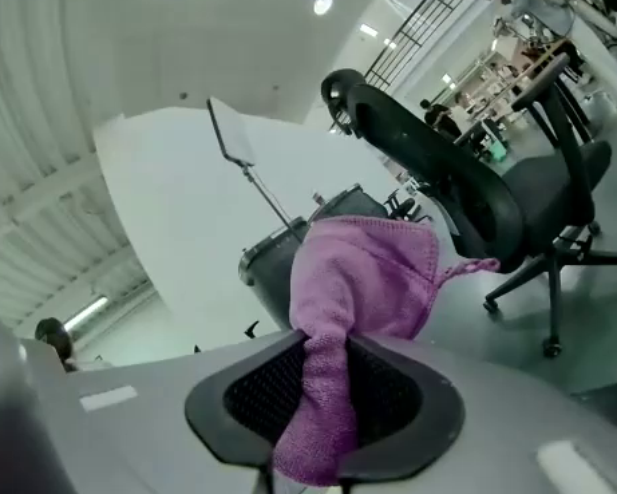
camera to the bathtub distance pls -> I can't see the bathtub here.
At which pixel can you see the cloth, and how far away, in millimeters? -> 358,283, 116mm
